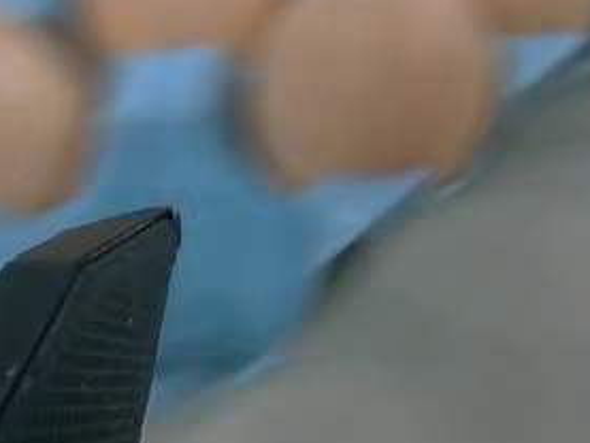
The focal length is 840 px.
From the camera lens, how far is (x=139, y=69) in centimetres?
16.3

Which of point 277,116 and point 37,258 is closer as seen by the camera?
point 37,258

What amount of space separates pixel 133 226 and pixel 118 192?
59 millimetres

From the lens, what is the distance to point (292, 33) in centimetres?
14.8

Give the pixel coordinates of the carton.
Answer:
[237, 250]

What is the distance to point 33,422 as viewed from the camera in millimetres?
67

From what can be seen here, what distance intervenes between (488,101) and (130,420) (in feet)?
0.30

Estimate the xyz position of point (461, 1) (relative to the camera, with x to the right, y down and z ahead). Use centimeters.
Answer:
(3.0, -4.0, 14.7)

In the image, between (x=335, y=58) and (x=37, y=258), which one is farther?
(x=335, y=58)

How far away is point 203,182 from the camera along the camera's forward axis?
0.15 metres

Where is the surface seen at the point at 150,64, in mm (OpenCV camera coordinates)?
(-27, -30, 162)

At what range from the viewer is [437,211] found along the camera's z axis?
176 mm

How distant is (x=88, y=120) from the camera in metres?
0.16

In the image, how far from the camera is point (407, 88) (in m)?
0.14

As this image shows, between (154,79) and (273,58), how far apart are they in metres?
0.03

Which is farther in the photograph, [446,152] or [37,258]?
[446,152]

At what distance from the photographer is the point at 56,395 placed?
7.1 cm

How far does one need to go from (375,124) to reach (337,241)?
0.069 feet
